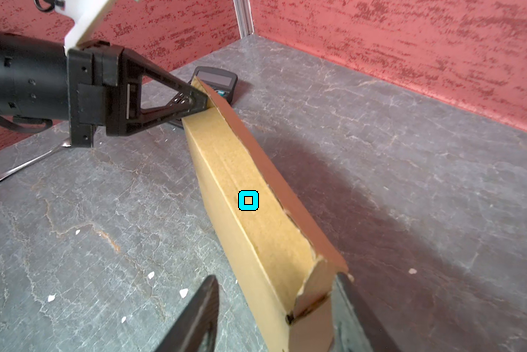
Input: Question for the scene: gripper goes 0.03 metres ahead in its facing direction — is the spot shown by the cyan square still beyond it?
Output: Yep.
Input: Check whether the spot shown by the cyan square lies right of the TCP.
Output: Nope.
